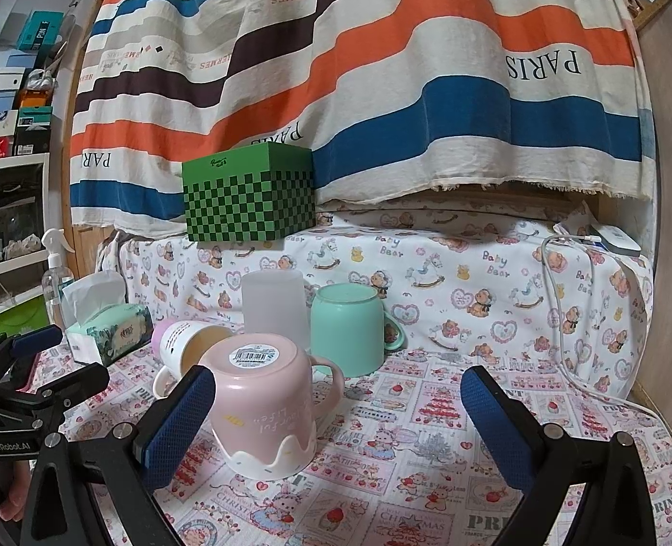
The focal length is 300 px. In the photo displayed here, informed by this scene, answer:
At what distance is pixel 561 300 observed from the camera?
11.36 inches

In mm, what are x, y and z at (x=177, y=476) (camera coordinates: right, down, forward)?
(-127, 159, 167)

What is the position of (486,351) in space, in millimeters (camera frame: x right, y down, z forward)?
(198, 102, 342)

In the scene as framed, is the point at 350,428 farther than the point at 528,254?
No

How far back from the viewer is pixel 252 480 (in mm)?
176

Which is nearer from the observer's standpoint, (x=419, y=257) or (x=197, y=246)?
(x=419, y=257)

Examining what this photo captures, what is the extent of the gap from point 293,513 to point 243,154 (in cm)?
39.8

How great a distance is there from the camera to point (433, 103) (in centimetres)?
24.6

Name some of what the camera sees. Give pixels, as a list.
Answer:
- white cable (560, 345)

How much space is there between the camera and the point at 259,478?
0.575 feet

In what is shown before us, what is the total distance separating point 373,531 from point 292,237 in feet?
1.16

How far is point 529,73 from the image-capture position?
262 mm

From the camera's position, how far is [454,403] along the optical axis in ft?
0.85

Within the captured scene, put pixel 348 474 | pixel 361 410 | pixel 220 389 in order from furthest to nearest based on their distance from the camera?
pixel 361 410
pixel 348 474
pixel 220 389

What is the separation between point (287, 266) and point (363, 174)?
0.16 m

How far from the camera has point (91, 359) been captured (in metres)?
0.31

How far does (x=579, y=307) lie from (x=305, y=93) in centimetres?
51.3

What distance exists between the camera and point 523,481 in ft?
0.17
